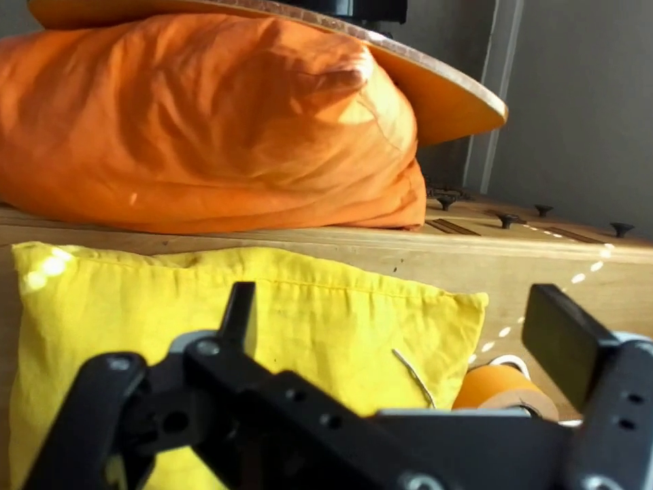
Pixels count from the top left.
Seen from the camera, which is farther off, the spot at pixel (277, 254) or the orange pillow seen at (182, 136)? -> spot at pixel (277, 254)
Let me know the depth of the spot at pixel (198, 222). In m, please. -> 0.434
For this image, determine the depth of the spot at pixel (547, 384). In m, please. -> 0.608
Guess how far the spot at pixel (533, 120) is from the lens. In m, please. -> 1.104
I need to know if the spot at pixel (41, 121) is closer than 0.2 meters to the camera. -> nope
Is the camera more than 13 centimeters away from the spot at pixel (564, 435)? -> nope
